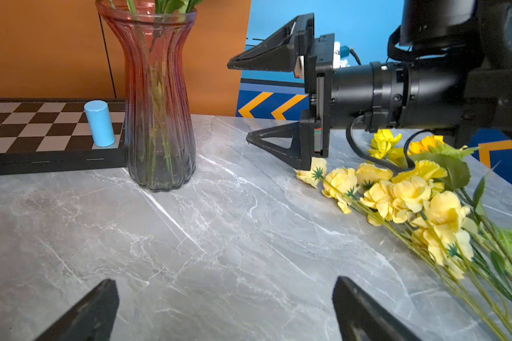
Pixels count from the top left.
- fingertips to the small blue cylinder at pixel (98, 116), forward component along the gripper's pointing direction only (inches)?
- around 9.6 inches
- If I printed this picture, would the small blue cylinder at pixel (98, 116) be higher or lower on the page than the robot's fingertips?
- higher
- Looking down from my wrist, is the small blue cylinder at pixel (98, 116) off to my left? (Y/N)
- Y
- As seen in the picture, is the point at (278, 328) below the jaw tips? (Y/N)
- Y
